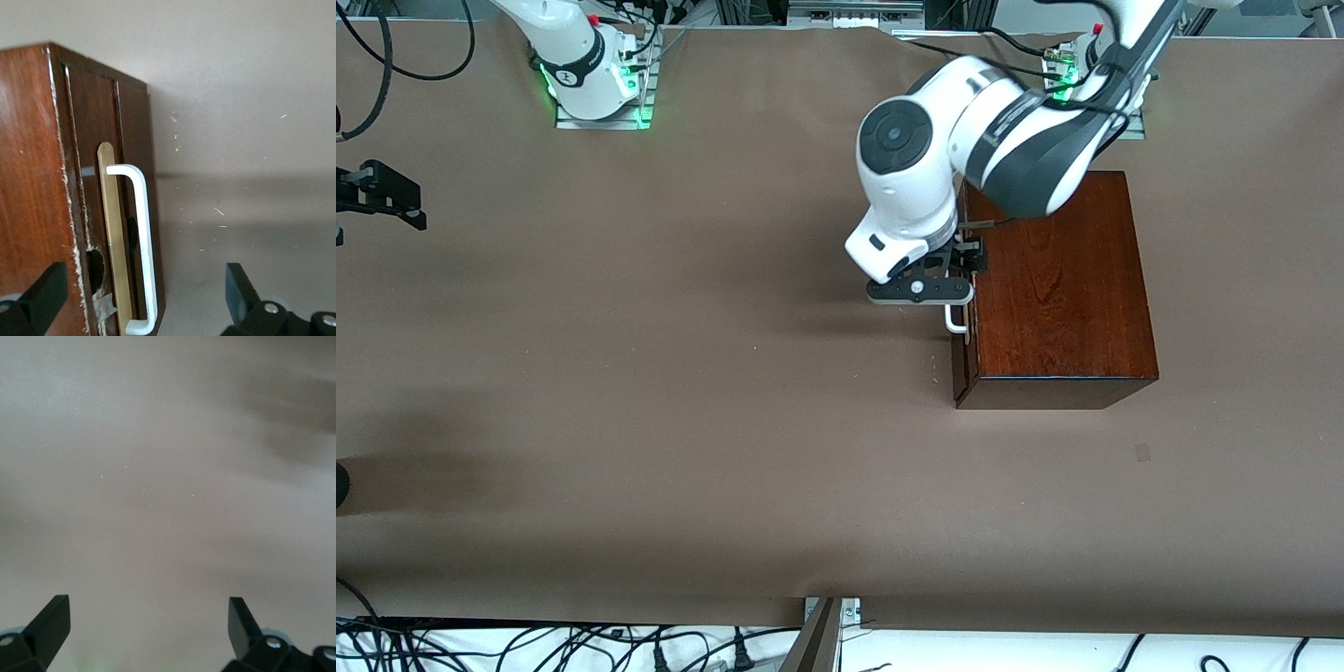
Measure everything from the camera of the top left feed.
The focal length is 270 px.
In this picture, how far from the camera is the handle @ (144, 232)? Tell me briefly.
From the viewpoint of this photo, the handle @ (144, 232) is 233 mm away.

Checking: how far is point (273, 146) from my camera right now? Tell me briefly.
The distance from the camera to point (273, 146) is 349 mm.

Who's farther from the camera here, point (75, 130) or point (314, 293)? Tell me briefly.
When point (75, 130) and point (314, 293) are compared by camera distance, the farther is point (314, 293).

